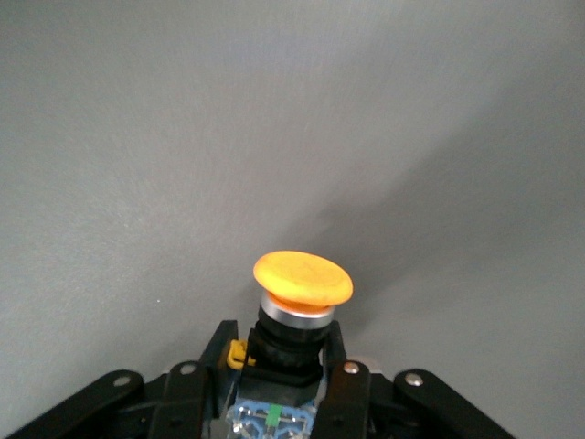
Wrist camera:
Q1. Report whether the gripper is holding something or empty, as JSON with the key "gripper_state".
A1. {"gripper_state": "holding something"}

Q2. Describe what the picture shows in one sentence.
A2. A black gripper at the bottom of the view holds a push button with a yellow-orange mushroom cap and a translucent blue part beneath it, against a plain grey surface.

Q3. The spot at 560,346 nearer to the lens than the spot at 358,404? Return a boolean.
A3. false

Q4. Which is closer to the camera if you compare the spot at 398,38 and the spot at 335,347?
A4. the spot at 335,347

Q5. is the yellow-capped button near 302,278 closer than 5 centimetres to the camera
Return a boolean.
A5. false

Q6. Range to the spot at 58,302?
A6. 20.6 centimetres

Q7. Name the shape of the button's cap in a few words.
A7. Round, mushroom-like dome

